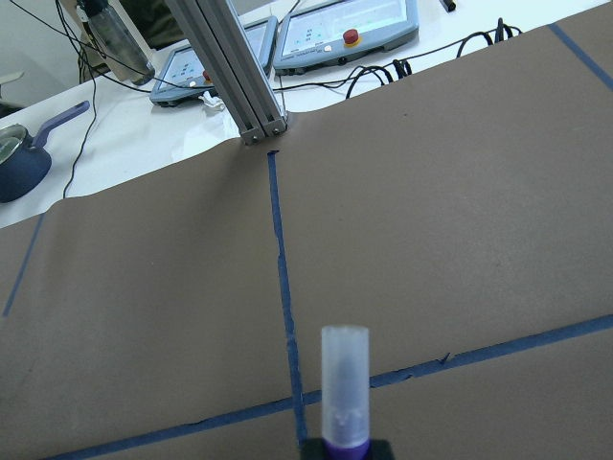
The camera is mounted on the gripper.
the spot at pixel (368, 103) distance to camera (metres)	0.607
sensor-to-spot at pixel (264, 311) distance (metres)	0.455
camera range to the spot at pixel (516, 38) (metres)	0.584
viewer distance to the spot at pixel (505, 54) (metres)	0.574
depth reading for the spot at pixel (170, 256) (metres)	0.555
spatial distance the spot at pixel (368, 103) to the spot at pixel (422, 52) (metres)	0.289
